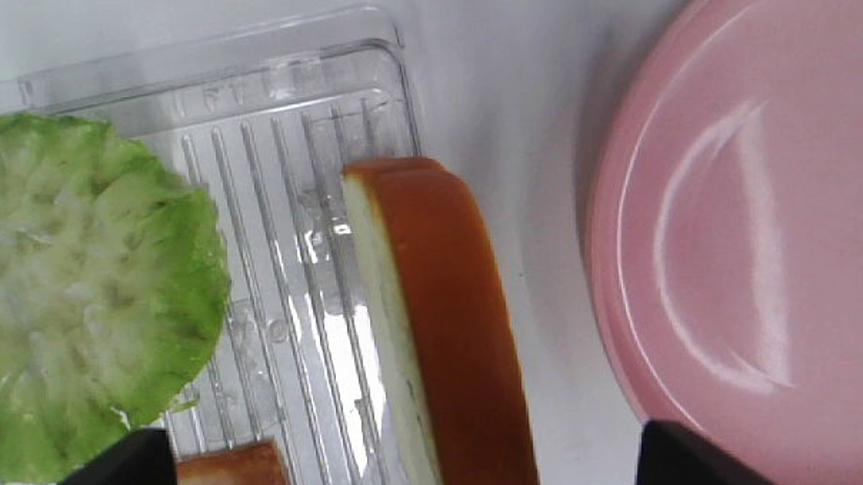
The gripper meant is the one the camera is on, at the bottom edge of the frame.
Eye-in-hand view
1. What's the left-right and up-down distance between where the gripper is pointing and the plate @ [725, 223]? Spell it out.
Right by twelve centimetres, then up by zero centimetres
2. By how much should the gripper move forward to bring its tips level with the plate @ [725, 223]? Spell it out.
Fourteen centimetres
